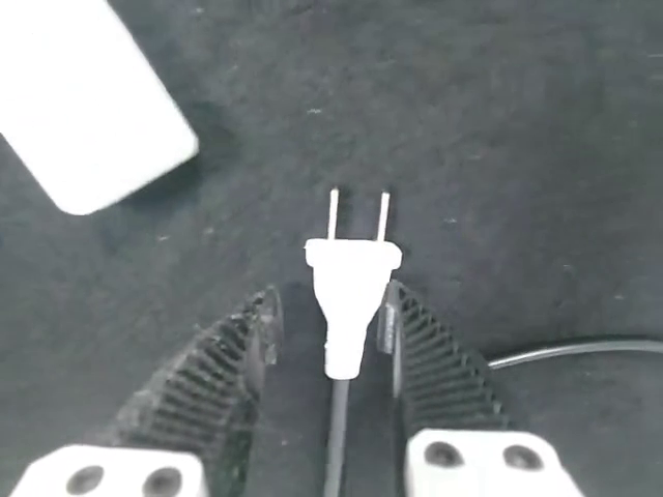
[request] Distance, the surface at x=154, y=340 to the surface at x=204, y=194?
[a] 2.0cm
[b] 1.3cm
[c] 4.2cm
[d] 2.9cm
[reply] c
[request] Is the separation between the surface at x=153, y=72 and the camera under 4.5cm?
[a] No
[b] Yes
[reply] a
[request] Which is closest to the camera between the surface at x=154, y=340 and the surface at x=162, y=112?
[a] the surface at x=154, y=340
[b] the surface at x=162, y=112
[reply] b
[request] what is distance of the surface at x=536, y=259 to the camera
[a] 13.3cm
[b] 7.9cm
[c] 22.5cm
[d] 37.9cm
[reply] a
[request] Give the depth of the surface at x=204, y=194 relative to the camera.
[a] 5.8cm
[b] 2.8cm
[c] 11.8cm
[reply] c
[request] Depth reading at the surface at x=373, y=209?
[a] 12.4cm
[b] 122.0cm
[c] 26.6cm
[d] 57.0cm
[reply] a
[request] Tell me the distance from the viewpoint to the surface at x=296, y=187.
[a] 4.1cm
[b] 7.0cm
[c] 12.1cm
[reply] c
